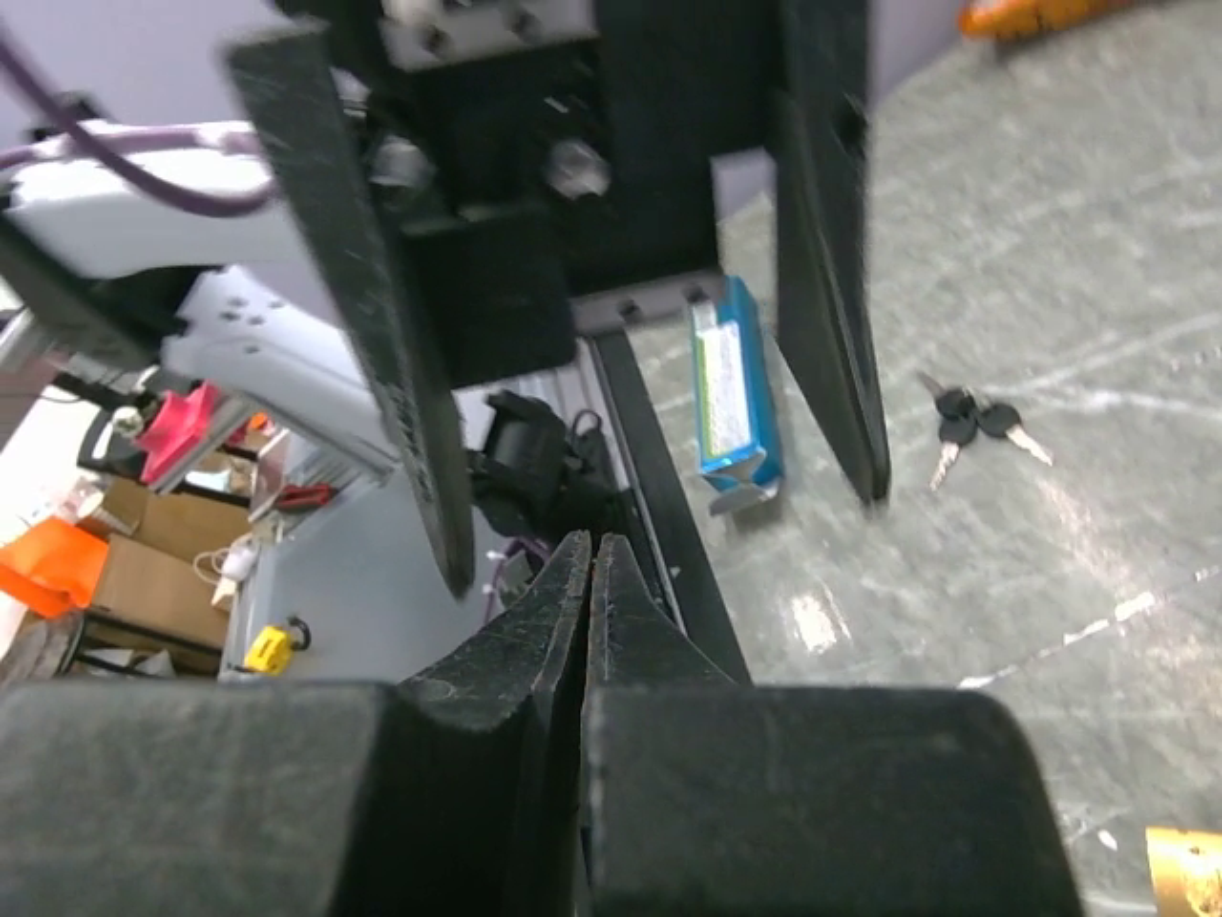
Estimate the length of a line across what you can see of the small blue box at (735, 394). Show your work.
Actual span ≈ 5.6 cm
Edge pixels: (696, 399), (770, 391)
Span in pixels = √((770 - 696)² + (399 - 391)²) = 74 px
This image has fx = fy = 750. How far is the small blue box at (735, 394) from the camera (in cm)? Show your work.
Distance from the camera = focal length · actual span / span in pixels = 750 · 5.6 / 74 = 56.8 cm
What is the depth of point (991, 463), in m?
0.45
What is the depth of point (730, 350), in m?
0.58
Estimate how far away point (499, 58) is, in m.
0.17
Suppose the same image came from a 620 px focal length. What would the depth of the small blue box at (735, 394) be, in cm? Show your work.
Distance from the camera = focal length · actual span / span in pixels = 620 · 5.6 / 74 = 46.9 cm
